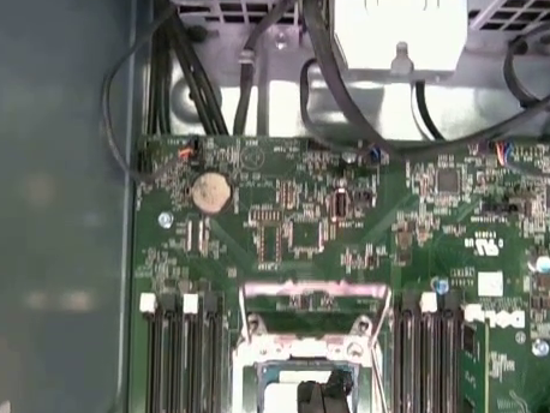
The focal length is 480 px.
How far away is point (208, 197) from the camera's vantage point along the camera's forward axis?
243 mm

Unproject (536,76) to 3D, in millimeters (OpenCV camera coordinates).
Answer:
(148, -74, 263)

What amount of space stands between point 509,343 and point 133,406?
0.196 m

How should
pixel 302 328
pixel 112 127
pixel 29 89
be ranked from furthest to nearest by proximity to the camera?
pixel 302 328 → pixel 112 127 → pixel 29 89

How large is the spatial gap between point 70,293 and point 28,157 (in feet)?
0.190

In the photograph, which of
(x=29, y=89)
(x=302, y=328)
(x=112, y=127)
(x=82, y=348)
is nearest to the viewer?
(x=29, y=89)

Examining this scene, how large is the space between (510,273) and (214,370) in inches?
6.36

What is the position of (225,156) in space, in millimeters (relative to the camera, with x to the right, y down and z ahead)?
(-26, -26, 250)

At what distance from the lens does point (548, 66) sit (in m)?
0.263

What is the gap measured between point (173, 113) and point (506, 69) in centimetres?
17.8

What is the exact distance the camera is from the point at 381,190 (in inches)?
9.74

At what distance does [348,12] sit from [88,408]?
190 millimetres

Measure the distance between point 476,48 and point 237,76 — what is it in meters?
0.137

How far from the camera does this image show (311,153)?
249 millimetres

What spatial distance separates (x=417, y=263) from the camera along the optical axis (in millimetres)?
245

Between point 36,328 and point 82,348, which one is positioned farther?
point 82,348

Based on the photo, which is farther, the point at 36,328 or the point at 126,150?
the point at 126,150

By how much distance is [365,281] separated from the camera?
245 mm

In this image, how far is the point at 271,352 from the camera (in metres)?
0.239

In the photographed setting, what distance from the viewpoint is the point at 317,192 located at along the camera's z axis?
24.8cm

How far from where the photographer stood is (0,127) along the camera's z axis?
0.135 metres

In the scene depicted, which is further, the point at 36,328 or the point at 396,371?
the point at 396,371

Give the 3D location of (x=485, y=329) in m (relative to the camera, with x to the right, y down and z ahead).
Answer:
(0.095, 0.056, 0.211)
